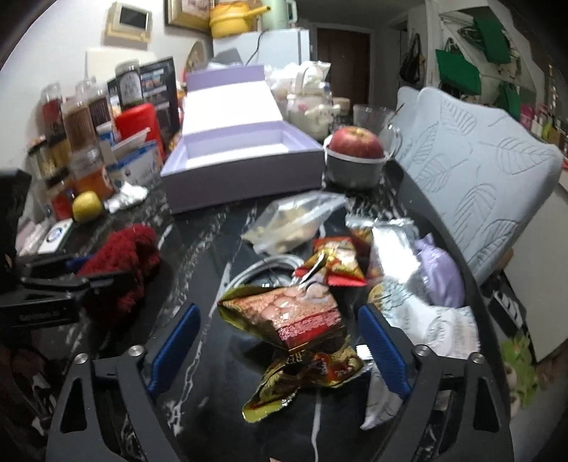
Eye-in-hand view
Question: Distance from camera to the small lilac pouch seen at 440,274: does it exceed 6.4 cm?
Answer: Yes

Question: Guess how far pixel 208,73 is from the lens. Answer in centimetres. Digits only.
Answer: 44.2

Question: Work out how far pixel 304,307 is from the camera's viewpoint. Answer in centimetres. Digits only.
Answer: 10.4

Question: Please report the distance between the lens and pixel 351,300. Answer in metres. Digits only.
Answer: 0.168

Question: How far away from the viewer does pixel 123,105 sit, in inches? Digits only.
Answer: 11.9

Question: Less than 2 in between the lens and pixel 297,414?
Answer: No

